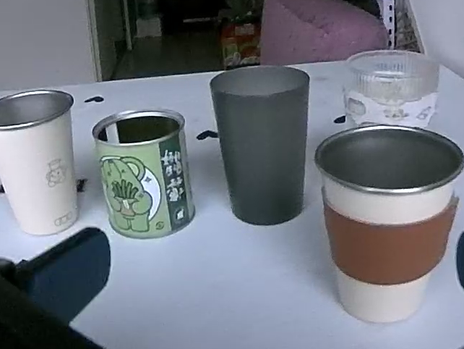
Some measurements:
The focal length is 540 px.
<question>Estimate the physical length of the grey tumbler from the picture.
1. 10.4 inches
2. 1.1 inches
3. 4.9 inches
4. 2.3 inches</question>
<answer>3. 4.9 inches</answer>
<question>Along the viewing direction, how far away is the grey tumbler?
1. 14.8 inches
2. 48.2 inches
3. 8.2 inches
4. 26.7 inches</question>
<answer>1. 14.8 inches</answer>
<question>Calculate the distance from the green can at column 141, row 150 to the white steel cup at column 41, row 133.
1. 0.8 inches
2. 3.0 inches
3. 1.6 inches
4. 0.4 inches</question>
<answer>2. 3.0 inches</answer>
<question>Now determine: the green can or the brown-sleeve cup at column 382, row 254, which is farther from the camera?
1. the green can
2. the brown-sleeve cup</question>
<answer>1. the green can</answer>
<question>Determine whether the grey tumbler is narrower than 4 inches.
1. Yes
2. No</question>
<answer>1. Yes</answer>
<question>Set the gripper width for the green can: how wide is it?
1. 1.3 inches
2. 2.6 inches
3. 5.5 inches</question>
<answer>2. 2.6 inches</answer>
